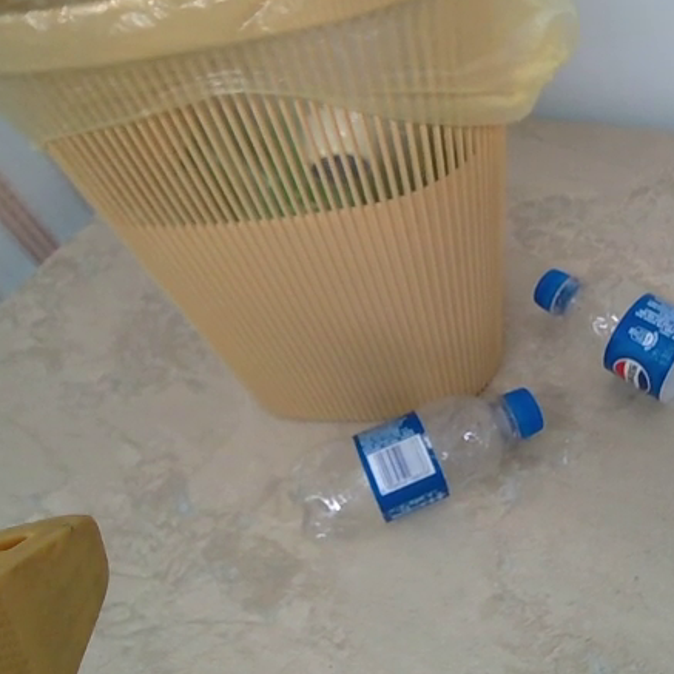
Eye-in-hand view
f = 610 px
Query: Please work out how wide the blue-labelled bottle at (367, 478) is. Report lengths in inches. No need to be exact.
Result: I'd put it at 2 in.
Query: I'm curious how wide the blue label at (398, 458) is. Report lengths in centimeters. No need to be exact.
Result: I'd estimate 4 cm.
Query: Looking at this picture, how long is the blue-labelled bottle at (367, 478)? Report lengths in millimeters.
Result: Around 160 mm, longest side.
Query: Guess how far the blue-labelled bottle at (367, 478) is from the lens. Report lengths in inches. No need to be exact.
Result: The camera is 14 in from the blue-labelled bottle at (367, 478).
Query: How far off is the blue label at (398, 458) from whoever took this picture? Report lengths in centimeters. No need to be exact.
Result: That's 35 cm.
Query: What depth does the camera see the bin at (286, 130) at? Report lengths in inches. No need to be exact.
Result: It's 9 in away.
